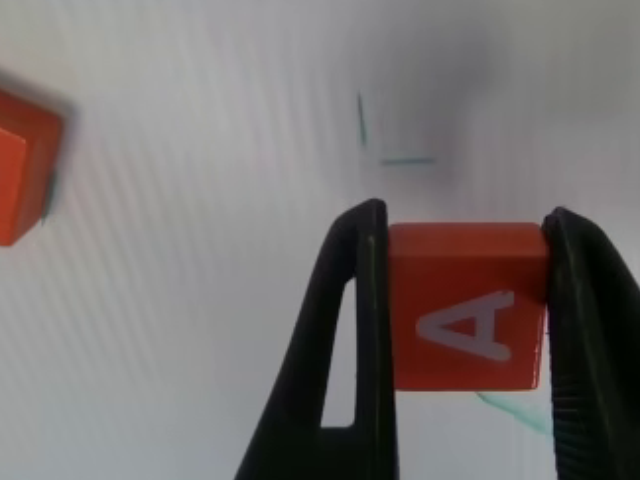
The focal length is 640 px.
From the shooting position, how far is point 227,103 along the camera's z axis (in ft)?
0.48

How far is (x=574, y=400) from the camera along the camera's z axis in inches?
3.48

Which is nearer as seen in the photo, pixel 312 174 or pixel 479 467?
pixel 312 174

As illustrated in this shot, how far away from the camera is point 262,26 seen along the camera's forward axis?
0.14 m

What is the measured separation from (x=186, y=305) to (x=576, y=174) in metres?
0.11

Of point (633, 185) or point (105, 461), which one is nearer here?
point (633, 185)

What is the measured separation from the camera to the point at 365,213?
11.5cm

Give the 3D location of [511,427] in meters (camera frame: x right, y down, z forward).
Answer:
(0.057, 0.056, 0.183)

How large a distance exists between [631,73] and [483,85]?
0.105 ft

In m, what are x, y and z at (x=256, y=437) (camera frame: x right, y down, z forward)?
(-0.008, 0.025, 0.080)

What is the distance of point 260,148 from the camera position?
15.1cm

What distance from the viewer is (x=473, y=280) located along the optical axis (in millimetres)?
109

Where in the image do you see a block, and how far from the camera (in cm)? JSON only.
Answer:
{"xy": [467, 309], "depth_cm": 11.1}

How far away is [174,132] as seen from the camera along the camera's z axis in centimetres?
15.2

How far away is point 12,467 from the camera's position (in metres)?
0.21

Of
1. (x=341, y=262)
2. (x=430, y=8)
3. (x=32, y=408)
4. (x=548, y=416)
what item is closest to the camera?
(x=341, y=262)

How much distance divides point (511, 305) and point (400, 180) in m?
0.05

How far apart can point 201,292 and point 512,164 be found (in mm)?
86
